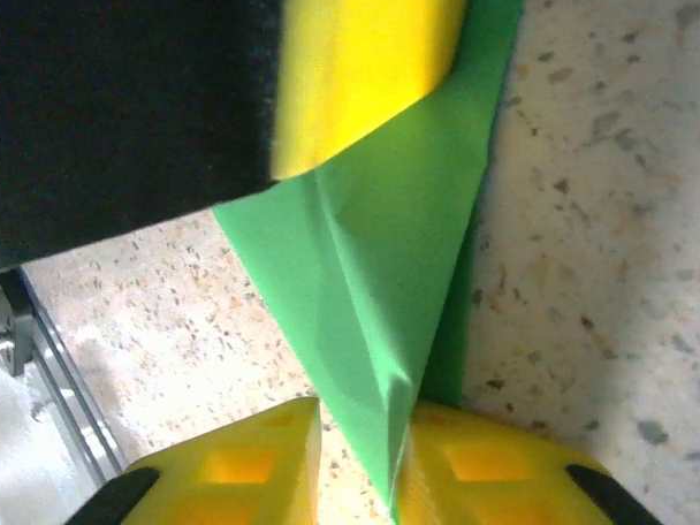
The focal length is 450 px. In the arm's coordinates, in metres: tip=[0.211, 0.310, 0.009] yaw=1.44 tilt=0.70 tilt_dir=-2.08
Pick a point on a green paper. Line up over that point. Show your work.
Green paper: pixel (349, 245)
Where the gripper would land: (359, 420)
Gap right in the picture ≈ 0.005 m (measured parallel to the ground, though from here the point appears left of the landing spot)
Gap up in the picture ≈ 0.039 m
Picture right, in the arm's axes = (cos(yaw), sin(yaw)) = (cos(1.44), sin(1.44)) = (0.130, 0.991)
Picture up, in the arm's axes = (-sin(yaw), cos(yaw)) = (-0.991, 0.130)
Move = gap right * picture right + gap up * picture up = 0.005 * (0.130, 0.991) + 0.039 * (-0.991, 0.130) = (-0.038, 0.010) m
Target = tip + move = (0.211, 0.310) + (-0.038, 0.010) = (0.173, 0.320) m
Distance to move = sqrt((-0.038)^2 + 0.010^2) = 0.039 m
Already lined up (within 0.02 m)? 0.039 >= 0.02, so no
